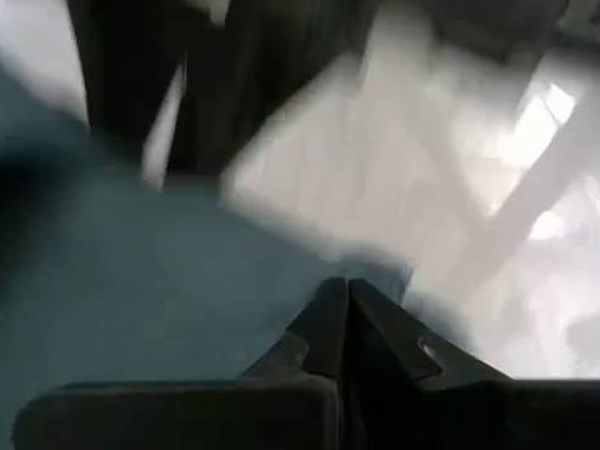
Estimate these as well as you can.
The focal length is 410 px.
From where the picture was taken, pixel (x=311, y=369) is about 6.1 cm away.
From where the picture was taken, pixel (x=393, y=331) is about 7.4 cm away.
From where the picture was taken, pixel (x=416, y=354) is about 6.5 cm away.
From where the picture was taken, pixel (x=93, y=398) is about 3.5 cm away.
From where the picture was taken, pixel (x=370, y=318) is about 8.0 cm away.
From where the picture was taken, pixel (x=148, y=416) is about 3.6 cm away.
